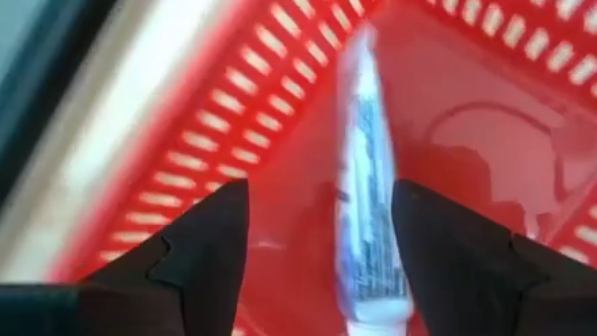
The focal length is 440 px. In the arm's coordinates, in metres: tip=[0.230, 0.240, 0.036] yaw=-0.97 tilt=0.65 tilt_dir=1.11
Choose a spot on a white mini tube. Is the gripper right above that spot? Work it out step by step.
White mini tube: pixel (375, 298)
Going straight down, the gripper lands at: (338, 204)
Offset right in the image: about 0.008 m
Offset up in the image: about -0.025 m
Image right, in the arm's axes = (cos(yaw), sin(yaw)) = (cos(-0.97), sin(-0.97)) = (0.565, -0.825)
Image up, in the arm's axes = (-sin(yaw), cos(yaw)) = (0.825, 0.565)
Move = offset right * image right + offset up * image up = 0.008 * (0.565, -0.825) + (-0.025) * (0.825, 0.565) = (-0.016, -0.021) m
Target = tip + move = (0.230, 0.240) + (-0.016, -0.021) = (0.214, 0.219) m
Length of the move = sqrt((-0.016)^2 + (-0.021)^2) = 0.026 m
Lined up (within 0.02 m)? 0.026 >= 0.02, so no
